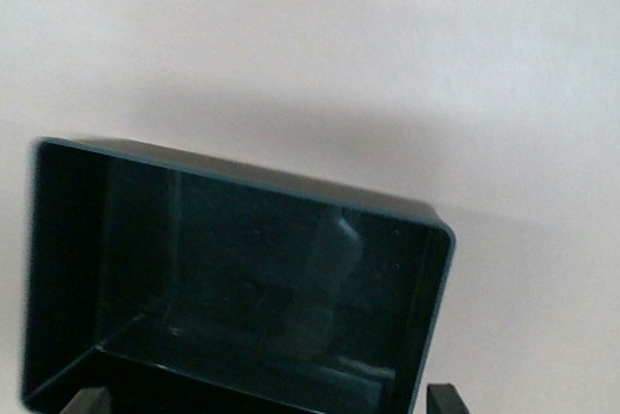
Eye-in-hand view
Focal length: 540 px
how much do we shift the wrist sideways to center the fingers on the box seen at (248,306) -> The off-center distance of the box seen at (248,306) from the gripper centerline is 0.039 meters left.
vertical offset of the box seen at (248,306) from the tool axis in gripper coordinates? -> For the arm to point straight at the box seen at (248,306), its up/down shift in the tool frame is 0.078 meters down.
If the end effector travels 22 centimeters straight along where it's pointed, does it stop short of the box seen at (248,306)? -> yep
